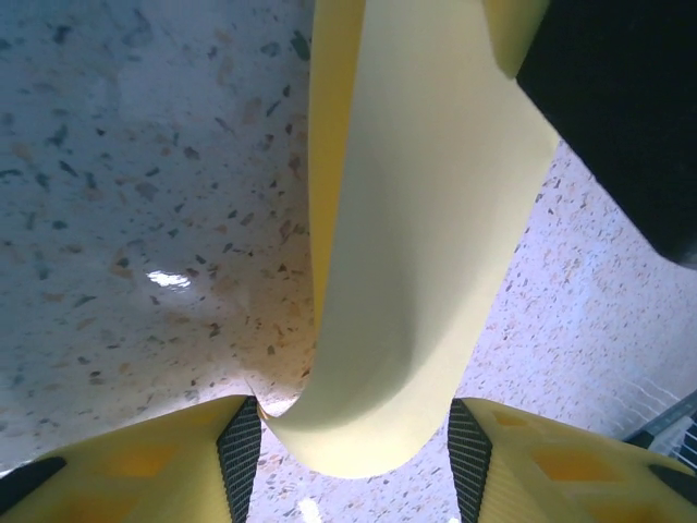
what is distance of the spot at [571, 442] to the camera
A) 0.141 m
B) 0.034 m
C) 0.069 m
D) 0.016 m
C)
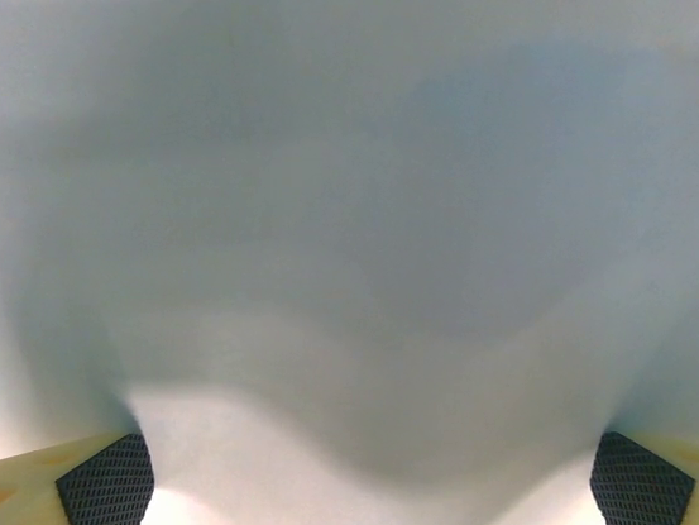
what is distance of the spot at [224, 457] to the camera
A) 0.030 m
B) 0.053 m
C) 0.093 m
C)
